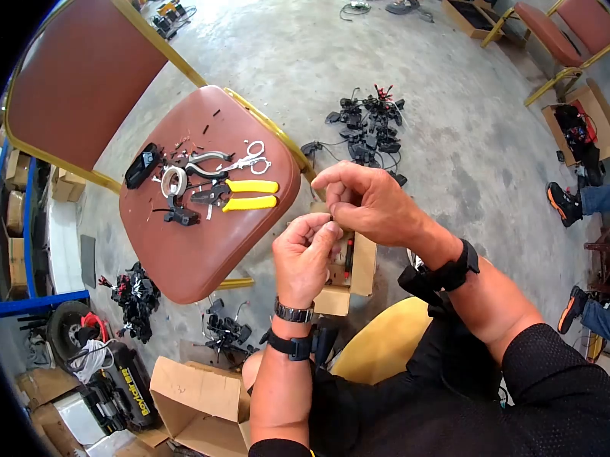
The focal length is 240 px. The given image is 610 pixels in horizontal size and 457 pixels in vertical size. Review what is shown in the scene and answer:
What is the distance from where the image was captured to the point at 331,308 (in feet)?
2.123

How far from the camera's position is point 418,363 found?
1.285ft

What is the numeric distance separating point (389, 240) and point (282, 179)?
0.663 ft

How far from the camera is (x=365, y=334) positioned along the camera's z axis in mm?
524

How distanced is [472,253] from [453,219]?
609 mm

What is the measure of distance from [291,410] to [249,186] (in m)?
0.347

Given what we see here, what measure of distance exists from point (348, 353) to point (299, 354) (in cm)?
29.9

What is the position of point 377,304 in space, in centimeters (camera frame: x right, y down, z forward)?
(24.8, 26.8, 76.0)

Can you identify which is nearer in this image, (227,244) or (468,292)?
(468,292)

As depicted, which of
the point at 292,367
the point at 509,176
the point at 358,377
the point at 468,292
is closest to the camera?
the point at 468,292

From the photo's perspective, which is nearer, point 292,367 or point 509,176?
point 292,367

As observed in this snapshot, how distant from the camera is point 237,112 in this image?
39.6cm

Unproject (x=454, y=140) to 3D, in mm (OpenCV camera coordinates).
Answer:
(577, -354, 739)

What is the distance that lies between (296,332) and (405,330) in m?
0.329

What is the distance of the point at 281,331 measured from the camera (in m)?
0.283

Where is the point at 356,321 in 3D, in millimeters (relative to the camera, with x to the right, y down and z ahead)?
(174, 326, 761)

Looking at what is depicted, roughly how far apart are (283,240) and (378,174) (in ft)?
0.444

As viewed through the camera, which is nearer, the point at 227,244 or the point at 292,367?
the point at 292,367

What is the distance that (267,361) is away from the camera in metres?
0.282

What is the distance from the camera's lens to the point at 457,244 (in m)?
0.233

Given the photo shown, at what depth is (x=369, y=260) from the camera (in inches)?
24.83

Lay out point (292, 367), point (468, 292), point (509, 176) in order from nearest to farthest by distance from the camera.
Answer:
point (468, 292) → point (292, 367) → point (509, 176)

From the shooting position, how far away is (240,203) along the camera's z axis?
0.365 meters
